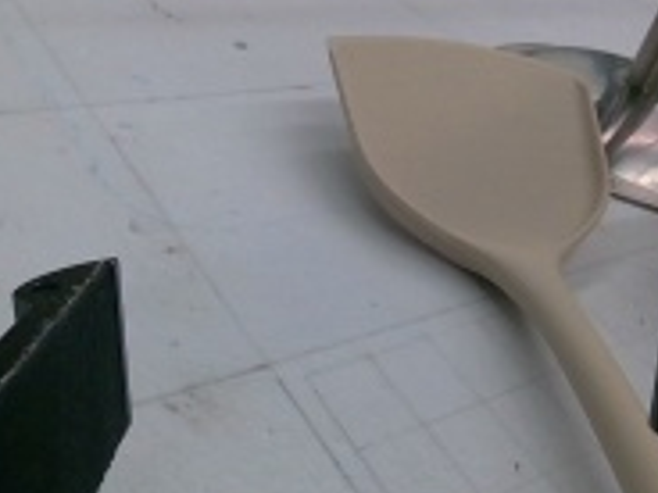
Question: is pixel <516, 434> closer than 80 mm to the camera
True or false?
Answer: false

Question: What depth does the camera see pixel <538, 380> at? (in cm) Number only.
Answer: 21

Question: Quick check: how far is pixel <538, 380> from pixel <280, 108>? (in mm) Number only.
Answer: 144

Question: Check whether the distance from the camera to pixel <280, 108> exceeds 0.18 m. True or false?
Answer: true

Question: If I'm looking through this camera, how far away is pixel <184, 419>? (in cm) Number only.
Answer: 17

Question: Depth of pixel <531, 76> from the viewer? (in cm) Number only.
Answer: 29

